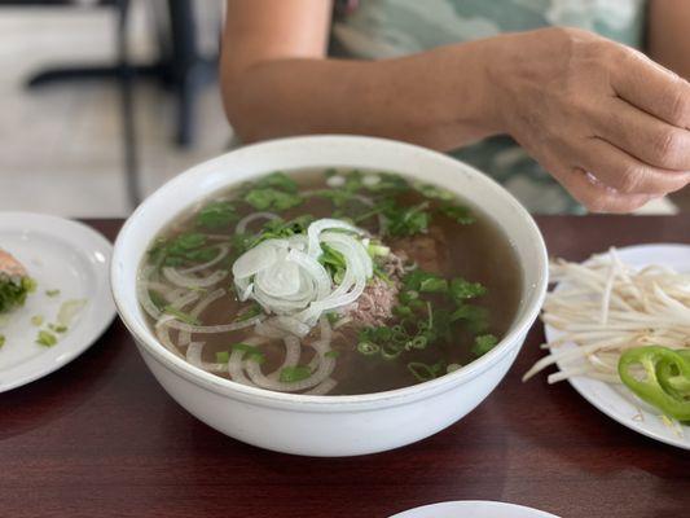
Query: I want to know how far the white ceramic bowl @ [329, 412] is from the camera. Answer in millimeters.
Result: 541 mm
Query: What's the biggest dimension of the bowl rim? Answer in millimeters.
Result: 201 mm
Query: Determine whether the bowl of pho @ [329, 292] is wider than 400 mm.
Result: nope
